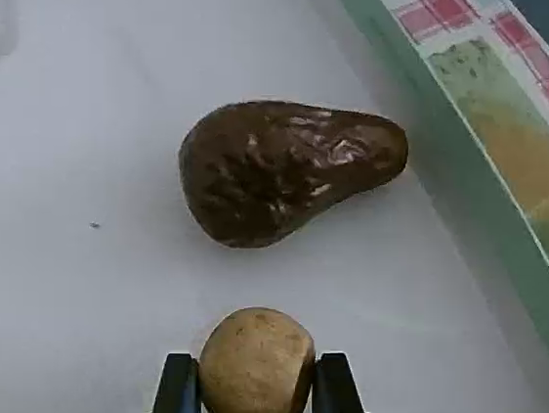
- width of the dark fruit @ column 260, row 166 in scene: 0.03 meters
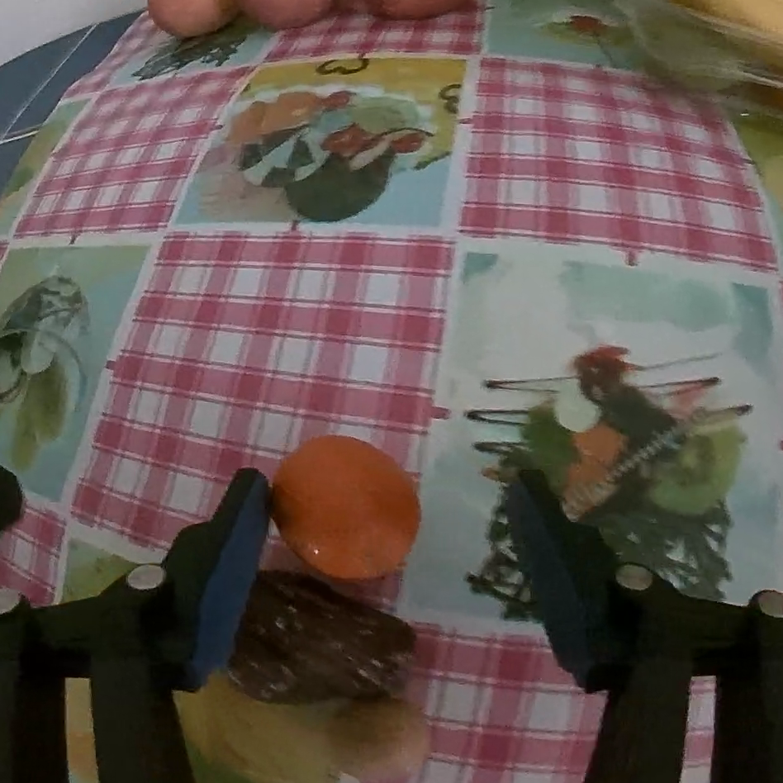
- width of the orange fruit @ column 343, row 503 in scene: 0.04 meters
